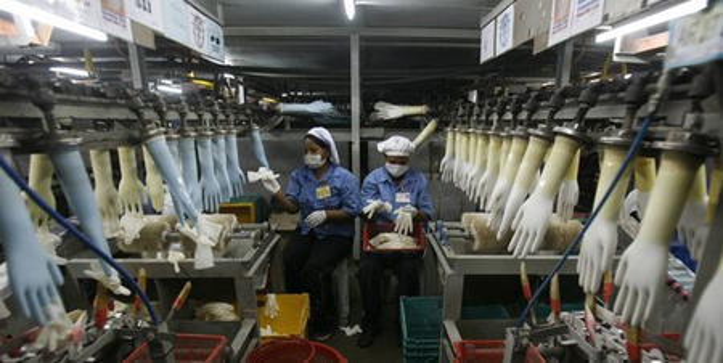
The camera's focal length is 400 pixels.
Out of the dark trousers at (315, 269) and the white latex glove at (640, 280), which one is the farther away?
dark trousers

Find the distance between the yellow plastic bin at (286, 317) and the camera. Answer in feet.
8.4

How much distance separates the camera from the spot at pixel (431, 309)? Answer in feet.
8.2

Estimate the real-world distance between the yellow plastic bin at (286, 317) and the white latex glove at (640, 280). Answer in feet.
6.8

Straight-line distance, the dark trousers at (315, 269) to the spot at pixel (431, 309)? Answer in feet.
2.8

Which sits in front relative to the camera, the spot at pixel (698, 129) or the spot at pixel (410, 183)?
spot at pixel (698, 129)

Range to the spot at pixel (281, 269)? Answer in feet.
9.8

